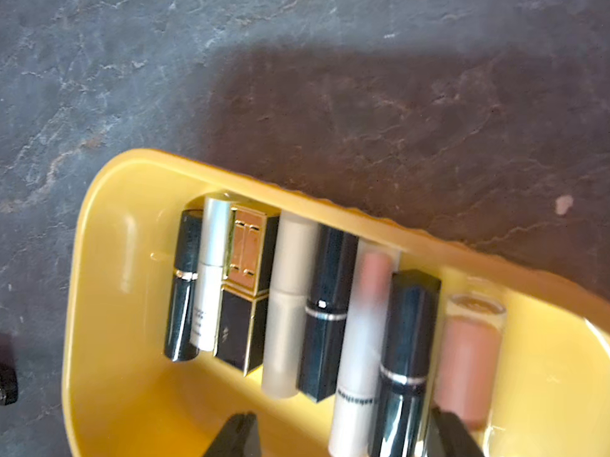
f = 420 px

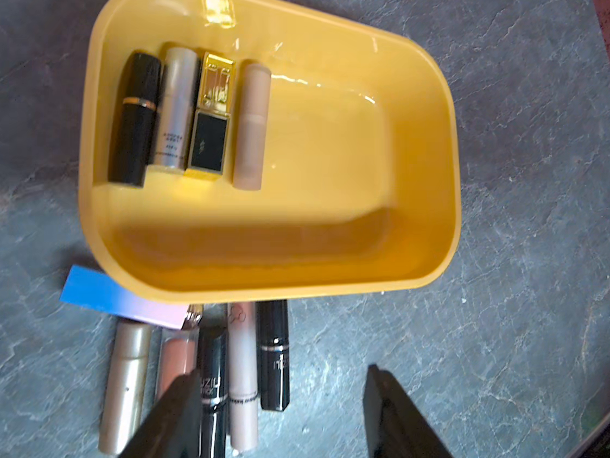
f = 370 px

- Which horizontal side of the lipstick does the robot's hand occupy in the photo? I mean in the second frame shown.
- Right
